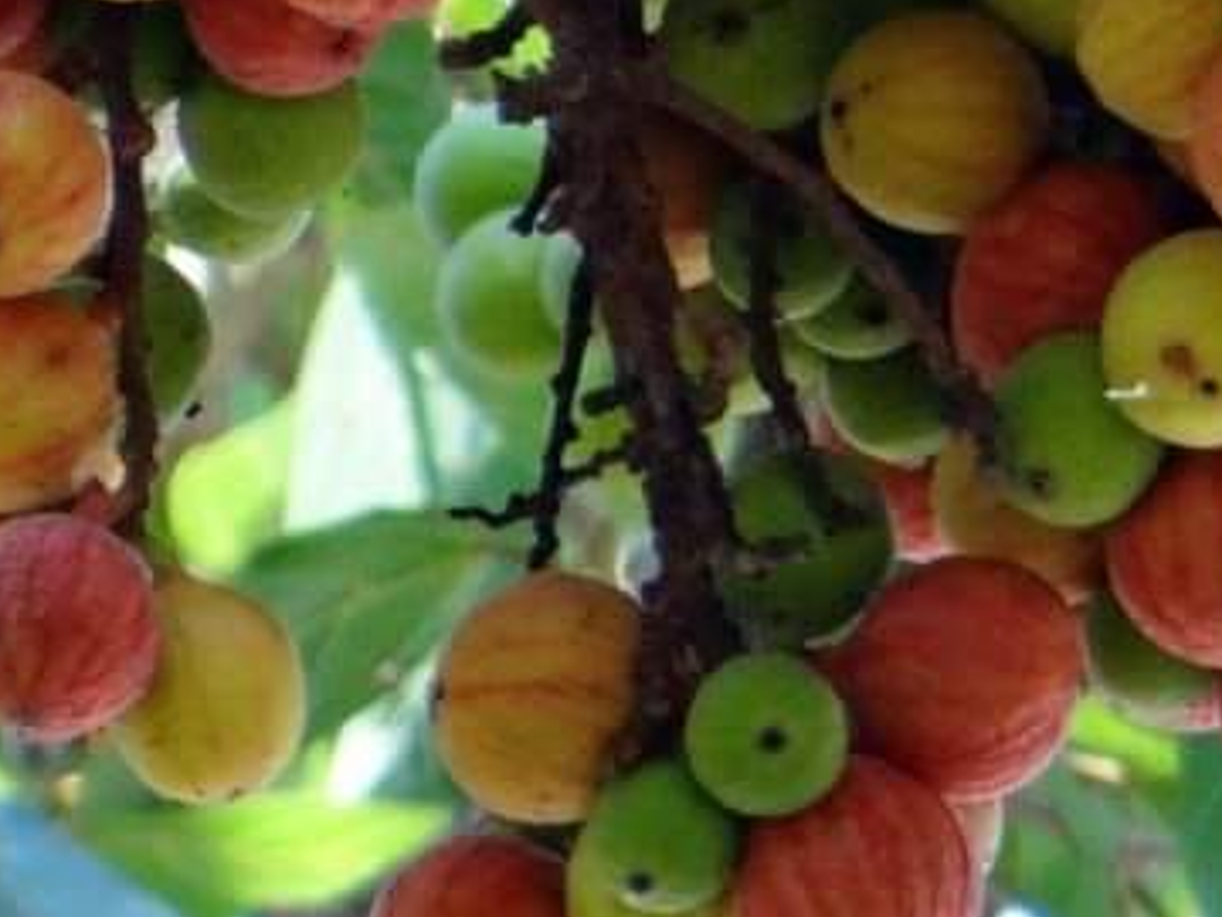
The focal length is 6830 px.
The true width of the brown twig at <130, 263> is 5 mm.
In camera coordinates, the brown twig at <130, 263> has a depth of 751 mm.
